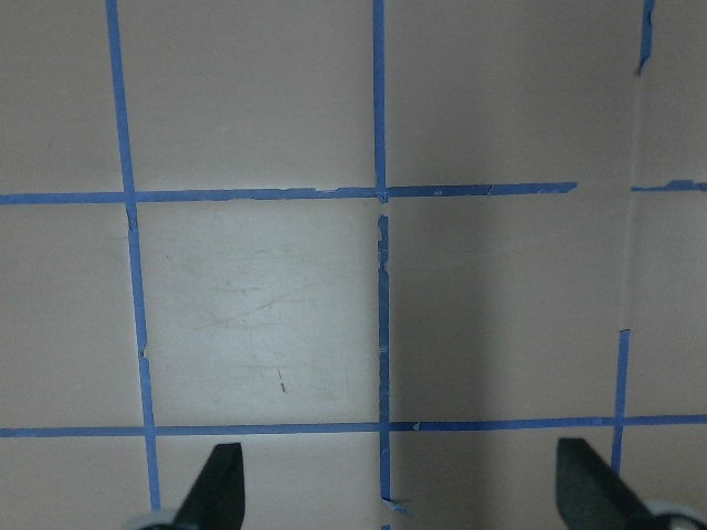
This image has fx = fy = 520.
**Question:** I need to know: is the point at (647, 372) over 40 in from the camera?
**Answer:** no

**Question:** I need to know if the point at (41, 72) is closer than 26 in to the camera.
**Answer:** yes

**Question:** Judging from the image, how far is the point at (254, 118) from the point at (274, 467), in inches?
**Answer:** about 13.7 in

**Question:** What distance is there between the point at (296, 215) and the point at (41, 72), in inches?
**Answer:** about 10.1 in

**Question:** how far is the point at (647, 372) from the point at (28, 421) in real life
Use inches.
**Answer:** about 24.6 in

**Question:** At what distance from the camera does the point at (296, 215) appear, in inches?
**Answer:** about 19.0 in

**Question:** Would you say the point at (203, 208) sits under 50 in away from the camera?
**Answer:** yes

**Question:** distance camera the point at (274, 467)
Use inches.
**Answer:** about 20.9 in

